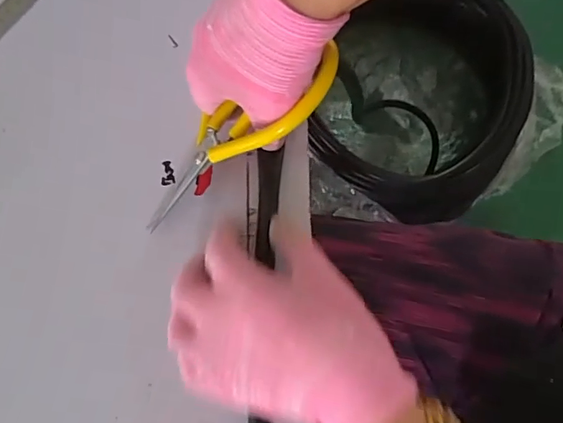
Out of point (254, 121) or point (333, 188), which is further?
point (333, 188)

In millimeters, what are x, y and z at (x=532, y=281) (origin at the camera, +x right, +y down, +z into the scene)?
(212, 60, 410)

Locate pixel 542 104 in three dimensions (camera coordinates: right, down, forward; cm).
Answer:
(60.4, -24.6, 112.0)

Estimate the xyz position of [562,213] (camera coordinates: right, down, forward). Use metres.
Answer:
(0.619, 0.006, 1.069)

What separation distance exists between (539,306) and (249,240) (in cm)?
25.3

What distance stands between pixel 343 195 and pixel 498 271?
0.573 metres

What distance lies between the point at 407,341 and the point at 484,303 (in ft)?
0.233

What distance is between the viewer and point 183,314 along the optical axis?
268 millimetres

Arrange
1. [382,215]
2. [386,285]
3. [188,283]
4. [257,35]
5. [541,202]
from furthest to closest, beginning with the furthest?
[541,202], [382,215], [386,285], [188,283], [257,35]

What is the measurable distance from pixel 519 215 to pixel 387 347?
0.981 m

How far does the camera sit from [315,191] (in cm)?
99.9

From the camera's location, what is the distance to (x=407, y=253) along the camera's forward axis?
41.1cm

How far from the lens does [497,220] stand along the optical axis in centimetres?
112.2

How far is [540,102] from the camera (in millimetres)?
1116

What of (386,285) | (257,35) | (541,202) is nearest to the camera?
(257,35)

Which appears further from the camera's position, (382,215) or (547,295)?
(382,215)

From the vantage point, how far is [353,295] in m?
0.271

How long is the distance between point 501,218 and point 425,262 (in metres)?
0.811

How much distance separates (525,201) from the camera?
1102 millimetres

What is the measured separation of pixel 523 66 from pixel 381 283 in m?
0.732

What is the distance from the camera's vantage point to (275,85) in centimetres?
26.0

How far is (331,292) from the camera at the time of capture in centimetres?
26.6

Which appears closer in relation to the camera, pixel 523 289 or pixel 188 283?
pixel 188 283
